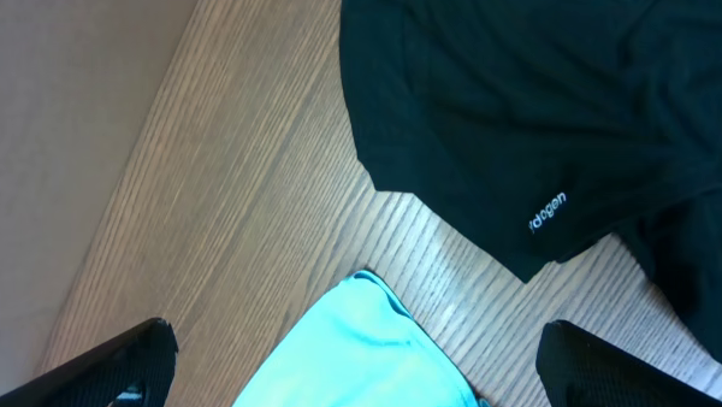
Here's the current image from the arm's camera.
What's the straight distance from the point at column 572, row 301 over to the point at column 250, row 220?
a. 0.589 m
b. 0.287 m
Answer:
b. 0.287 m
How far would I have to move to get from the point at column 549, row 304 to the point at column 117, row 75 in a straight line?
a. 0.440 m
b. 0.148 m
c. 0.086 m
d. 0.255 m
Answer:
a. 0.440 m
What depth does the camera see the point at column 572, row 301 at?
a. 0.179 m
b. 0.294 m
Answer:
b. 0.294 m
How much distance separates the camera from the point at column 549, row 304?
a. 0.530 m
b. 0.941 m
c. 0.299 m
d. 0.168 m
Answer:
c. 0.299 m
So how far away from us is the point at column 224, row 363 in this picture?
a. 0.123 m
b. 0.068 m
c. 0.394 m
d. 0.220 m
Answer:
c. 0.394 m
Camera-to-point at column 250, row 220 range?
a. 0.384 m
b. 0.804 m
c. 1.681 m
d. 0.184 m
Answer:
a. 0.384 m
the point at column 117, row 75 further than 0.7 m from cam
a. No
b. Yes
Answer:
a. No
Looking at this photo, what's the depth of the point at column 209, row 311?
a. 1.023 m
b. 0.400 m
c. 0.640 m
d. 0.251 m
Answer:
b. 0.400 m
